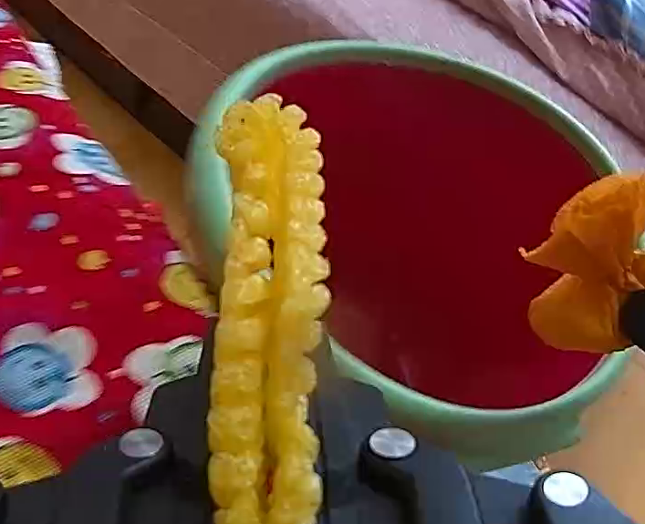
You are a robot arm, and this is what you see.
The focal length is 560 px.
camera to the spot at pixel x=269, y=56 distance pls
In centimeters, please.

28.4

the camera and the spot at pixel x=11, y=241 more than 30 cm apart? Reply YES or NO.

NO.

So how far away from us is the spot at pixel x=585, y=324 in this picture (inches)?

7.2

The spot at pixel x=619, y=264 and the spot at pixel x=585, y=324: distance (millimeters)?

26

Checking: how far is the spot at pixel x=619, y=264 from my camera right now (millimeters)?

169

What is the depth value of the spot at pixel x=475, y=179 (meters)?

0.375

